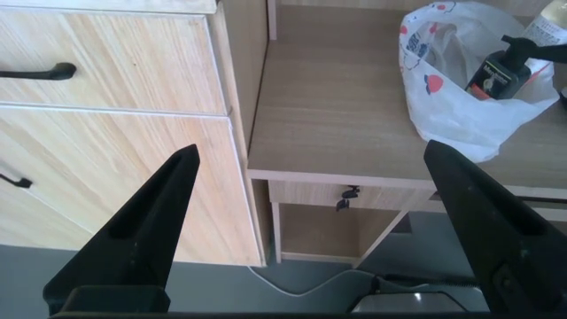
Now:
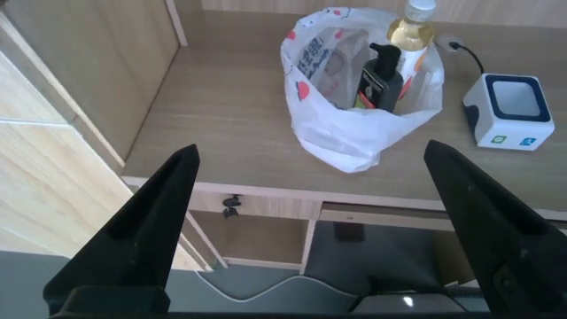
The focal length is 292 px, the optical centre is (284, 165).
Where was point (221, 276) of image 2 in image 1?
[274, 271]
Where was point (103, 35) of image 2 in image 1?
[246, 27]
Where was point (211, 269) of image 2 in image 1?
[265, 265]
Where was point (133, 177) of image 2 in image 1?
[258, 170]
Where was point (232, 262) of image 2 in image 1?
[287, 257]
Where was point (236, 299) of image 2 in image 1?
[292, 294]
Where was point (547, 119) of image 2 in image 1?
out of view
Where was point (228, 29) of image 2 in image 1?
[310, 24]
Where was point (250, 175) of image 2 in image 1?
[376, 166]
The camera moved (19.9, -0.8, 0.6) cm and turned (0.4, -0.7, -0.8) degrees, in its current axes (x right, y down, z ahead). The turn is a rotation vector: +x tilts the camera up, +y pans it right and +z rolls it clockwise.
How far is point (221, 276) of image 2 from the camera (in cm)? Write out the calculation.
Match in image 1: (274, 271)
Lens distortion: small
Corrected for the turn = (274, 271) rotated by (-0.4, 0.7, 0.8) degrees = (276, 273)
Disparity in x = 276 - 221 = 55 px
Pixels from centre = 276 - 284 = -8 px
Depth = (focal length * move right - pixels from centre * move ahead) / disparity = (292 * 19.9 - (-8) * 0.6) / 55 = (5810.8 - (-4.8)) / 55 = 5815.6 / 55 = 105.7 cm
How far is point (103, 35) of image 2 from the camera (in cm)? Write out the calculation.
Match in image 1: (246, 27)
Lens distortion: small
Corrected for the turn = (246, 27) rotated by (-0.4, 0.7, 0.8) degrees = (252, 29)
Disparity in x = 252 - 103 = 149 px
Pixels from centre = 252 - 284 = -32 px
Depth = (focal length * move right - pixels from centre * move ahead) / disparity = (292 * 19.9 - (-32) * 0.6) / 149 = (5810.8 - (-19.2)) / 149 = 5830 / 149 = 39.1 cm
